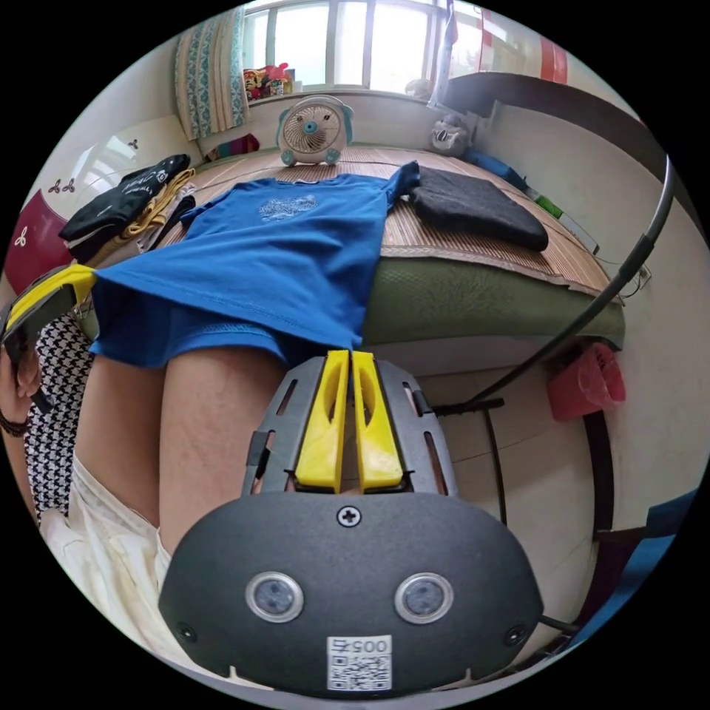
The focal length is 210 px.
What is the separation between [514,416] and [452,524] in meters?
1.074

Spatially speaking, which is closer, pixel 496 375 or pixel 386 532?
pixel 386 532

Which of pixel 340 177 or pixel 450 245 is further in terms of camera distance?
pixel 340 177

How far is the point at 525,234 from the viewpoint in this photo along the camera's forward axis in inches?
14.51

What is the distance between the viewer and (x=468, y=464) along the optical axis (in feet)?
2.330

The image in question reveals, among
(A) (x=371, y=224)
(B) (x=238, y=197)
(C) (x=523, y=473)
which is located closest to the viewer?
(A) (x=371, y=224)

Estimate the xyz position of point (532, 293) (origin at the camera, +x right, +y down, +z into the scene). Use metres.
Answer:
(0.415, -0.158, 0.371)

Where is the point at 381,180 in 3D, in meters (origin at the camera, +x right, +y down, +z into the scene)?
(0.080, -0.593, 0.532)

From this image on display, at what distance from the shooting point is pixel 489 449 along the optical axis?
2.423ft

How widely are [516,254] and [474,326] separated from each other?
23.3 cm

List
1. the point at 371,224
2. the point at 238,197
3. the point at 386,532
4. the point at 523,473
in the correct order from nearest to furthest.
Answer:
the point at 386,532 < the point at 371,224 < the point at 238,197 < the point at 523,473

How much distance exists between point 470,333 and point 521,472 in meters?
0.785

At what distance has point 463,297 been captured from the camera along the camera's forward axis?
1.230ft

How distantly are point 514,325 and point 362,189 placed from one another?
55.8 centimetres

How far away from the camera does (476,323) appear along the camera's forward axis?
1.343 ft

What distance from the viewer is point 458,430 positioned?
77.7 cm

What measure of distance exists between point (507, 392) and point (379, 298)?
0.893 m

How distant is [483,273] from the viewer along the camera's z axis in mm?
355

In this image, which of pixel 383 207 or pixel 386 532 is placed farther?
pixel 383 207

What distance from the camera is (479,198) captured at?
1.446 ft

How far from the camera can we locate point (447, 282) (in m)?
0.362

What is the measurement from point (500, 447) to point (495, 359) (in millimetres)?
394

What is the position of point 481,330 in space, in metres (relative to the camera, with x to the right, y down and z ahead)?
(0.289, -0.068, 0.430)
